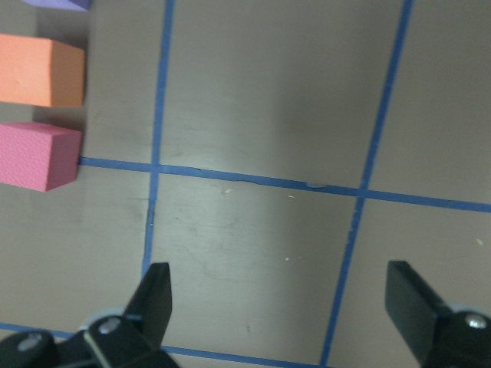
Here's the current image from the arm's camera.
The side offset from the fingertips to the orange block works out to 21.3 cm left.
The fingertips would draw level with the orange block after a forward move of 19.7 cm.
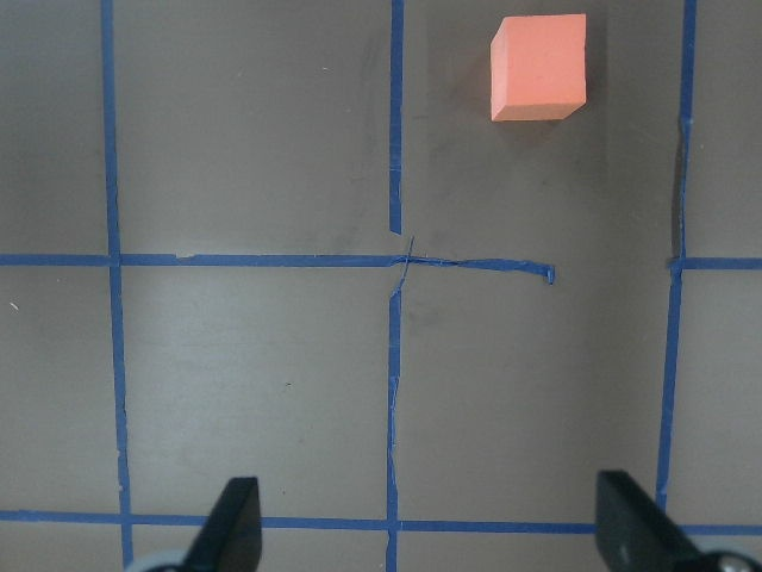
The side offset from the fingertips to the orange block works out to 9.4 cm right.
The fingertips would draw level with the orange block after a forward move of 25.4 cm.
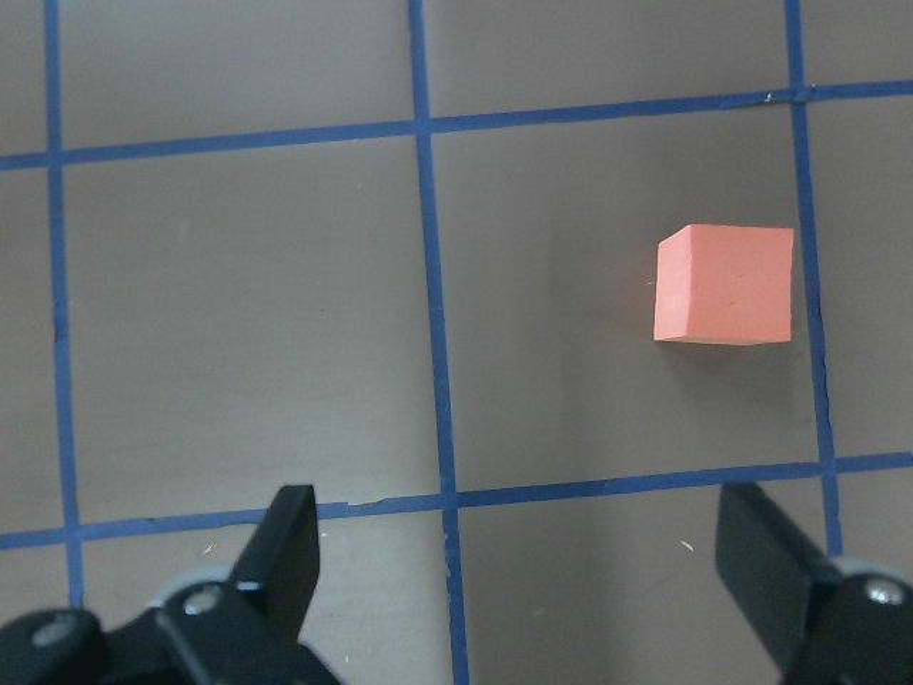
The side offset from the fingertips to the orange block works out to 12.7 cm right.
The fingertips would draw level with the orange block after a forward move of 22.9 cm.
